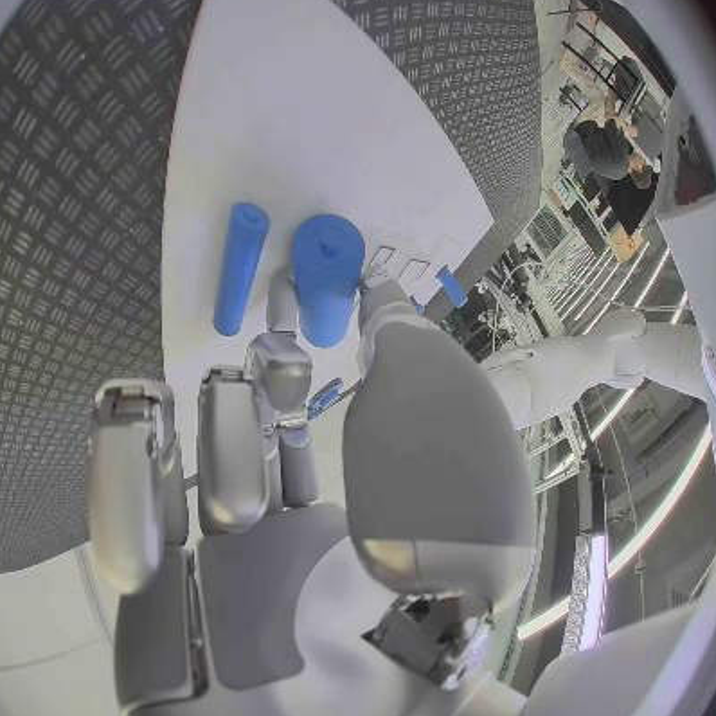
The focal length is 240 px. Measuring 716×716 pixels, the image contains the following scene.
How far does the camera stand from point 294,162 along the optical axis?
8.0 cm

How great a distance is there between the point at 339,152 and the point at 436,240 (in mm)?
153

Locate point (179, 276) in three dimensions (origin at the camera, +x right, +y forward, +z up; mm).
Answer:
(-70, 78, 27)

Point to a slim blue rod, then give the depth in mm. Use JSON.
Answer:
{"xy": [241, 265], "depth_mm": 78}

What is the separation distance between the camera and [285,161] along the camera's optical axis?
77 millimetres

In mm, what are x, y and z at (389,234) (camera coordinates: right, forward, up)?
(23, 161, 67)

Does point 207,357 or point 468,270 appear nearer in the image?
point 207,357

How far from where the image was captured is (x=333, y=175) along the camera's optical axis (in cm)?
9.7

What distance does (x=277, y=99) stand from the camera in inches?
2.31

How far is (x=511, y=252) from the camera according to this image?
0.658 meters

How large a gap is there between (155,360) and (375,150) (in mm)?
143

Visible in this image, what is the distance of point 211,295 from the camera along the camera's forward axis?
9.8 centimetres

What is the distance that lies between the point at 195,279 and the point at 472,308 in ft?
5.909

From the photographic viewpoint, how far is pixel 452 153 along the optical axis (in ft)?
0.461

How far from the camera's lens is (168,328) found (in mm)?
91

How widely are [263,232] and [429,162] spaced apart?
0.114m

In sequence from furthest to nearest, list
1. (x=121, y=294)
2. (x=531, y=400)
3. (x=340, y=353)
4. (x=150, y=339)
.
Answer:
(x=531, y=400) → (x=340, y=353) → (x=150, y=339) → (x=121, y=294)

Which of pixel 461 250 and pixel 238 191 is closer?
pixel 238 191
